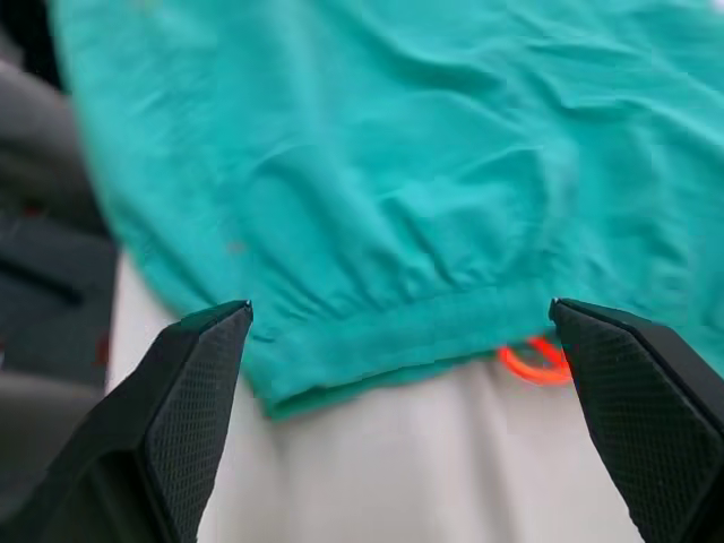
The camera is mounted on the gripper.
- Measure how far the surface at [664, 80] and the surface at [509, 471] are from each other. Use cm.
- 22.4 cm
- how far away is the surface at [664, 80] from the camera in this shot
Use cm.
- 24.2 cm
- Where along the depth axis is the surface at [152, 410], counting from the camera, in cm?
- 6.0 cm
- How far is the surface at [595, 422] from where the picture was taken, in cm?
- 8.5 cm
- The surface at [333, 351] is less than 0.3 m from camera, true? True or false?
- true
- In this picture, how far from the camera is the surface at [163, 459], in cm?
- 6.1 cm
